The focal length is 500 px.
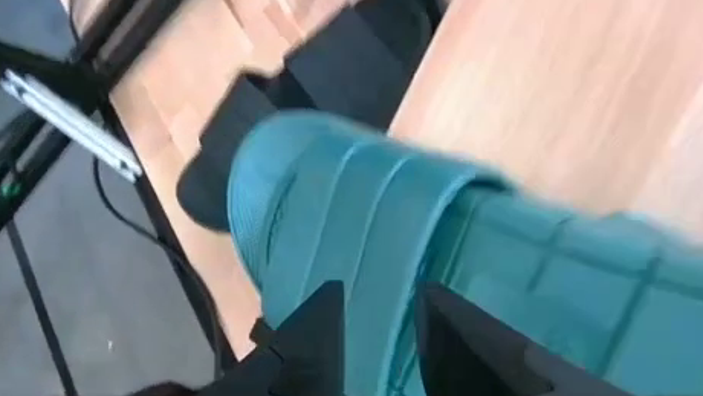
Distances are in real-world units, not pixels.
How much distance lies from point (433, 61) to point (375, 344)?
132mm

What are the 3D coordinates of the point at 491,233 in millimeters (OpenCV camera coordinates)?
(43, 11, 156)

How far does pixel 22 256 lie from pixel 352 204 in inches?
93.63

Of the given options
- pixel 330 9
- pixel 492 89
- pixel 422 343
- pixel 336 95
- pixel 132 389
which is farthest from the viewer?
pixel 132 389

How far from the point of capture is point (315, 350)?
0.231ft

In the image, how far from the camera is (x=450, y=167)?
0.544ft

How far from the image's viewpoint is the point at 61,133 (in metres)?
0.585

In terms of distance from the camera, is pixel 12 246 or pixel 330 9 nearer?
pixel 330 9

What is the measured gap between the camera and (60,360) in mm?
1910

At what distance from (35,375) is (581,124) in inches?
94.04

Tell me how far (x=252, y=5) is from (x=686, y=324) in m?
0.449

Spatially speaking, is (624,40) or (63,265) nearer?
(624,40)

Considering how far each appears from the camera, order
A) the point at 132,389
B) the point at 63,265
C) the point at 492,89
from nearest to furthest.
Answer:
the point at 492,89 → the point at 132,389 → the point at 63,265

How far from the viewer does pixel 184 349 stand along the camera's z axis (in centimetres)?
161.9

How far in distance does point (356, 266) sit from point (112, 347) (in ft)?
6.254

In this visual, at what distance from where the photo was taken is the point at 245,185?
22.7 cm

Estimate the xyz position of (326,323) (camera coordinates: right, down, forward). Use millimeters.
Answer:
(-4, 21, 81)

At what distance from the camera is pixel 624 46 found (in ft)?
0.650

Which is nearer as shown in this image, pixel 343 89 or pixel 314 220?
pixel 314 220

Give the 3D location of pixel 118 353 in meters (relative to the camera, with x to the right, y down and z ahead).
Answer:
(-0.852, 0.568, 1.762)

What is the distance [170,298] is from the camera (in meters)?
1.661

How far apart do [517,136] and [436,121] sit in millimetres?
36

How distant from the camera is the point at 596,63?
0.202 meters
